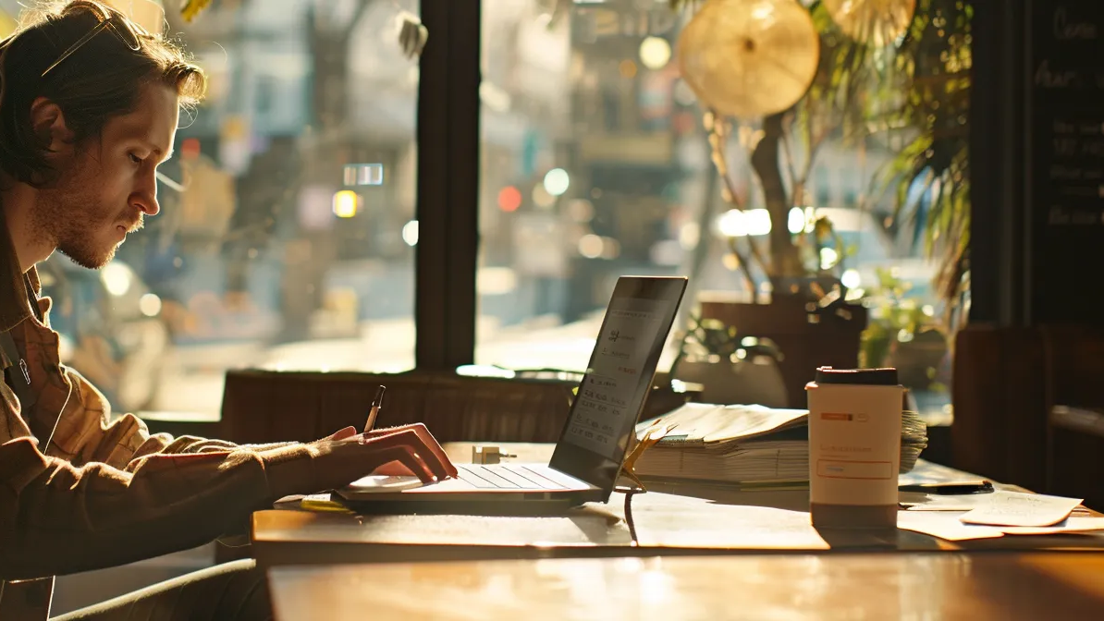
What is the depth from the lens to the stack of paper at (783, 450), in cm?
180.8
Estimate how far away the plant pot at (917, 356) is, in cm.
393.8
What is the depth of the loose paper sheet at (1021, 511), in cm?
153.5
